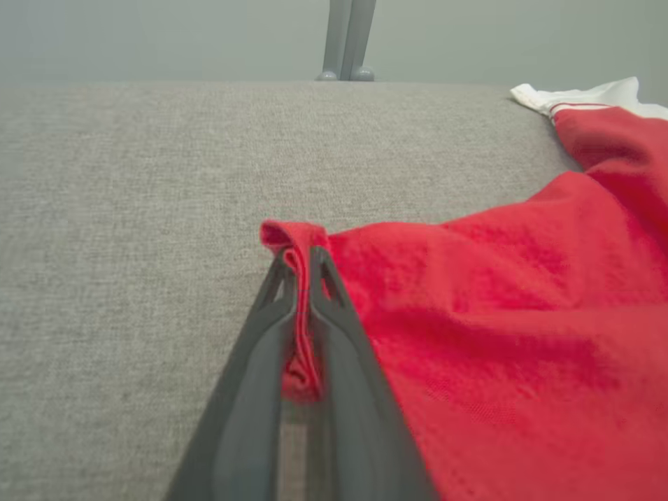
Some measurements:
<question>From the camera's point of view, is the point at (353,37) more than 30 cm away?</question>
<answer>Yes.</answer>
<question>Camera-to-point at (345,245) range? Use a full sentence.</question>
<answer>Measured from the camera, the point at (345,245) is 11.8 cm away.</answer>
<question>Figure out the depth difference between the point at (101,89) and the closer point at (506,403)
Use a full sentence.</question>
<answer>The distance from the camera to the point at (101,89) exceeds that to the point at (506,403) by 9.7 cm.</answer>
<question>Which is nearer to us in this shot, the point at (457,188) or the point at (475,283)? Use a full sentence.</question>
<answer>Comparing the point at (457,188) and the point at (475,283), the smaller distance from the camera belongs to the point at (475,283).</answer>
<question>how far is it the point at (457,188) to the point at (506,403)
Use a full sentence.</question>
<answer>A string stretched from the point at (457,188) to the point at (506,403) would measure 10.1 cm.</answer>
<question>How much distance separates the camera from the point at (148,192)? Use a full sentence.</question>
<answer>The point at (148,192) appears at a camera distance of 13.9 cm.</answer>
